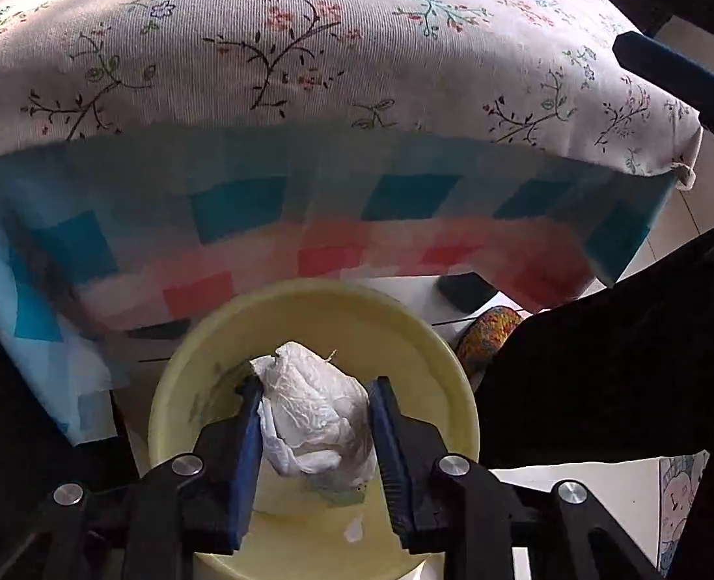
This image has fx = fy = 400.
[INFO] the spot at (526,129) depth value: 17.8 centimetres
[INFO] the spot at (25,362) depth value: 16.8 centimetres
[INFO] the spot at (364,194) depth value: 24.2 centimetres
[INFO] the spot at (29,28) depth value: 8.9 centimetres
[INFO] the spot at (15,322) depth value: 15.9 centimetres
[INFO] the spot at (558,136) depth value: 18.6 centimetres
